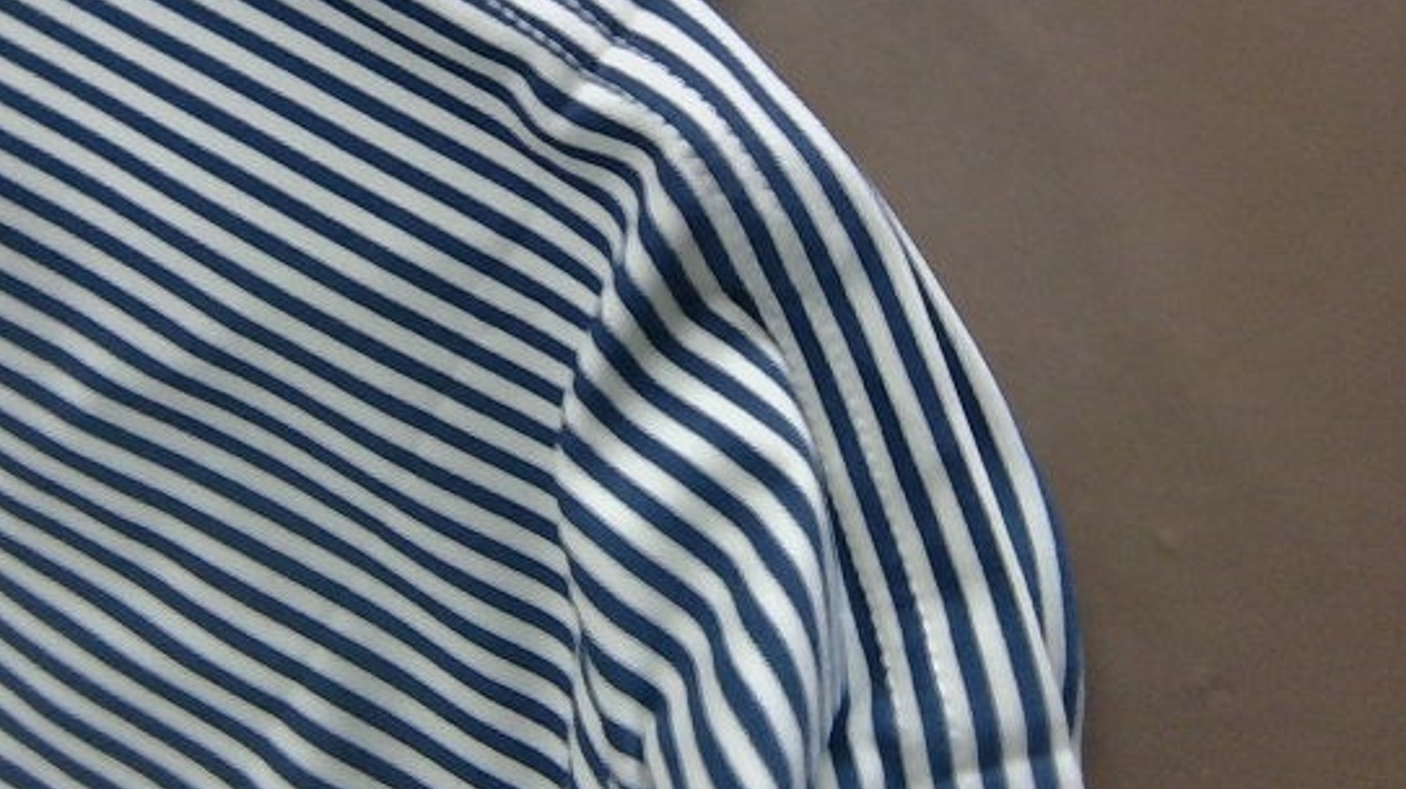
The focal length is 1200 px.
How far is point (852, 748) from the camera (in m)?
0.18
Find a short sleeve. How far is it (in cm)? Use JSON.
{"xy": [828, 642], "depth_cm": 17.3}
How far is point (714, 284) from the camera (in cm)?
18.1
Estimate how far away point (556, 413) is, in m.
0.20
